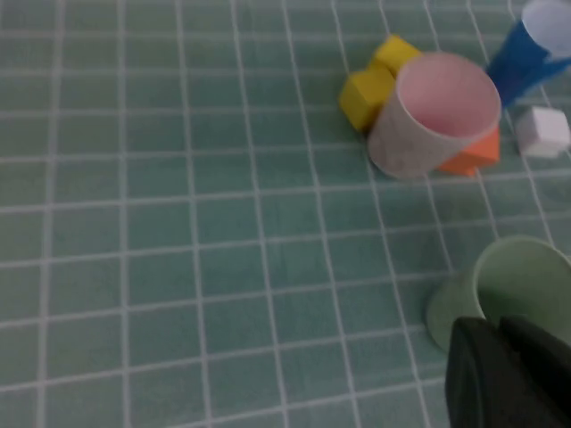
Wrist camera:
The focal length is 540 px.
Would a 14 centimeters slot accommodate the pink cup near x=442, y=107 widthwise?
yes
The pink cup near x=442, y=107: how long?
about 10.9 centimeters
Depth to the pink cup near x=442, y=107, please.
about 43.5 centimeters
